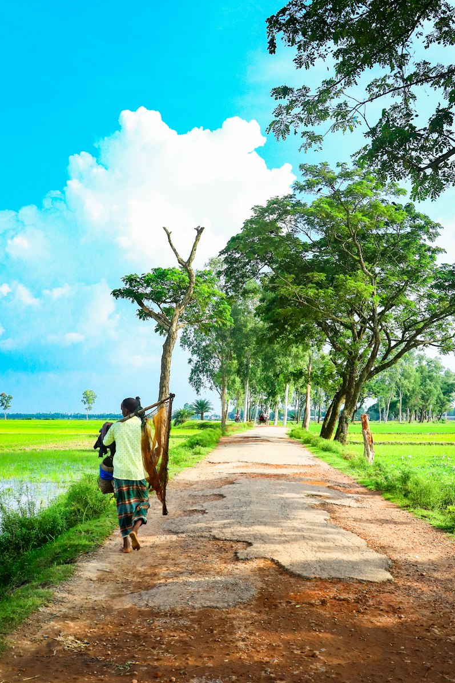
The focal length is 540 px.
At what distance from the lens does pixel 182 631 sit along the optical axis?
4040mm

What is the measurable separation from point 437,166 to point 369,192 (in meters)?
9.60

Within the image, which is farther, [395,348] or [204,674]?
[395,348]

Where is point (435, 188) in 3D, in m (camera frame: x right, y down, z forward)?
(3.56, -2.61, 9.29)

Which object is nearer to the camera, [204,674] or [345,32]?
[204,674]

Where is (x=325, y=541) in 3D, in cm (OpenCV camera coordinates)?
(127, 259, 682)

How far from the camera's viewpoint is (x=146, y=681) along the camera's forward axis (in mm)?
3281

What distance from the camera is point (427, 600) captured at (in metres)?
4.93

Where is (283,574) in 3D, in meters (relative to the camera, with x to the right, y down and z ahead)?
(0.58, 2.43, 5.45)

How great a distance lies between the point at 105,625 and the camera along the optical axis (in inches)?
165

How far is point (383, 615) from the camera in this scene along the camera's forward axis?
4.48 metres

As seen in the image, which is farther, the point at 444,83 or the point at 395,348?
the point at 395,348

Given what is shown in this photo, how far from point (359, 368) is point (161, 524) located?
62.7 feet

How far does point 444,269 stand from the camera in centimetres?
2021

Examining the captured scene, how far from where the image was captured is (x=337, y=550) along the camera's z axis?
21.1 ft

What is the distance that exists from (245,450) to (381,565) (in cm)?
1446

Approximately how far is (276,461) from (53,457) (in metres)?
9.97

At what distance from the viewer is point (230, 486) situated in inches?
440

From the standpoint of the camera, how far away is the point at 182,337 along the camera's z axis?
39.9 metres

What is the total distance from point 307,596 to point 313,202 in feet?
49.7

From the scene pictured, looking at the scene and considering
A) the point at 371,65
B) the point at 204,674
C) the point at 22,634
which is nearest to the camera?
the point at 204,674

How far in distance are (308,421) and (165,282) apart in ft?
76.8

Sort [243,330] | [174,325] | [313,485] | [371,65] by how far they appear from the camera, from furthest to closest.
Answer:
[243,330]
[174,325]
[313,485]
[371,65]
